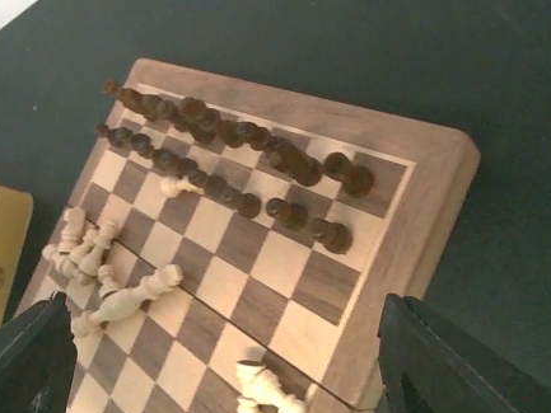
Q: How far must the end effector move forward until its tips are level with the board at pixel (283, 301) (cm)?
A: 14cm
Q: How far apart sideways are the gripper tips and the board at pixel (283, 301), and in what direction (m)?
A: 0.03m to the right
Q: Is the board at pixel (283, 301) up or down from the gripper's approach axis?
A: down
